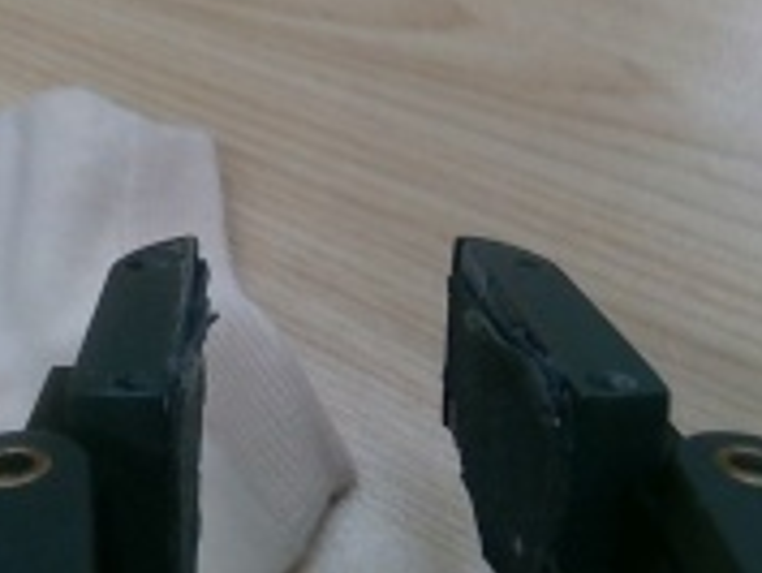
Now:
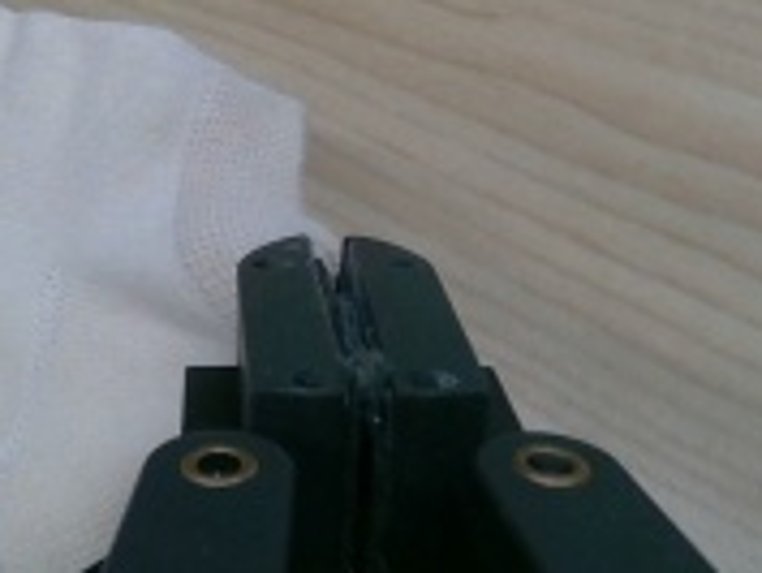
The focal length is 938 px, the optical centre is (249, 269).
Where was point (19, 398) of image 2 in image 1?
out of view
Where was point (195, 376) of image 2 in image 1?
on the gripper
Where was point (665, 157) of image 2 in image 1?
out of view
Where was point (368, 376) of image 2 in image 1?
on the gripper
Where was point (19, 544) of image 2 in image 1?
out of view
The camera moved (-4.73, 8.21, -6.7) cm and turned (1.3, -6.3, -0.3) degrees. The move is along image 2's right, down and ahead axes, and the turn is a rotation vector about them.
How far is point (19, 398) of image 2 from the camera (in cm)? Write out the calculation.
Match in image 1: out of view, so can't triangulate
Depth by eye ≈ 13.7 cm
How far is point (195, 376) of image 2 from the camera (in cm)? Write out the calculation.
Match in image 1: it moves with the camera, so can't triangulate
Depth by eye ≈ 9.2 cm
